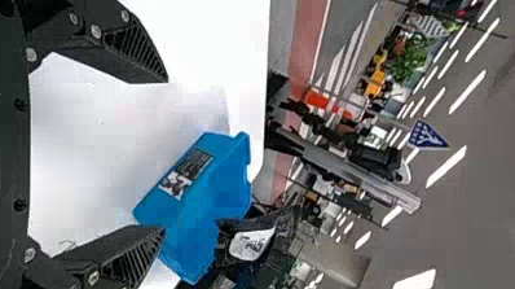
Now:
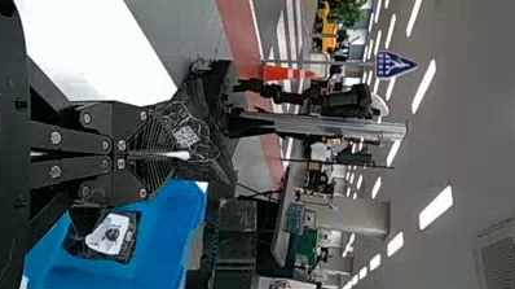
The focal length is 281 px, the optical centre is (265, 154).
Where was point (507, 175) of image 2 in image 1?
[495, 284]
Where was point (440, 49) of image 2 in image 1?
[475, 140]
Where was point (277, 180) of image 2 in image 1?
[275, 196]
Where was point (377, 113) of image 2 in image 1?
[398, 178]
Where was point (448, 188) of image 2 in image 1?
[433, 270]
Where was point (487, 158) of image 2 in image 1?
[480, 259]
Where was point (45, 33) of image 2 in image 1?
[221, 56]
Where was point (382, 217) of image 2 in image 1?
[357, 269]
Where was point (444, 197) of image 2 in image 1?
[425, 277]
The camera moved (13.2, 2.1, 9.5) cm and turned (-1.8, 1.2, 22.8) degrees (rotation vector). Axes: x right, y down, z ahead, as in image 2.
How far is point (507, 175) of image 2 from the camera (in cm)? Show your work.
In image 1: (495, 284)
Lens distortion: small
Corrected for the turn = (495, 284) rotated by (1.8, -1.2, -22.8) degrees = (513, 177)
Parallax in x = 513 − 507 = 6 px, too small to triangulate
Depth ≈ 250.7 cm
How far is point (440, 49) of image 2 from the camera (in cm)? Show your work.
In image 1: (475, 140)
Lens distortion: small
Corrected for the turn = (475, 140) rotated by (1.8, -1.2, -22.8) degrees = (444, 53)
Parallax in x = 444 − 440 = 4 px, too small to triangulate
Depth ≈ 456.3 cm
